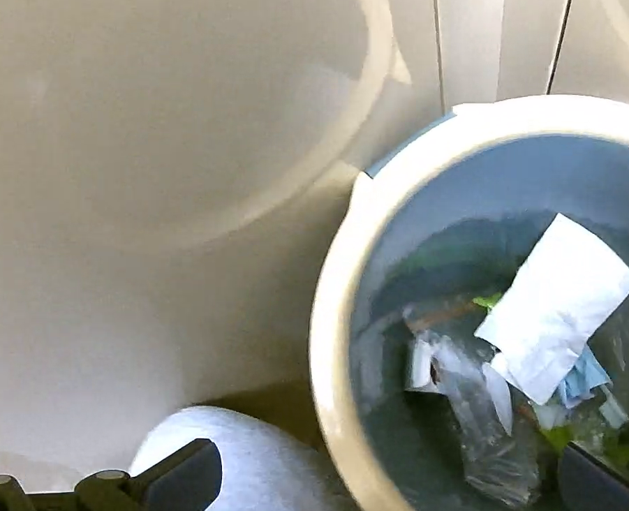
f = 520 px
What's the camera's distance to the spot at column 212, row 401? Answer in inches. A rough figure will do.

14 inches.

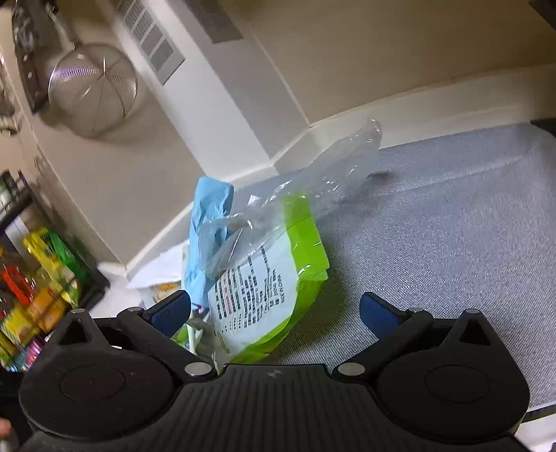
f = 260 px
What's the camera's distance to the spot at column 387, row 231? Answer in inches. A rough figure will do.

8 inches.

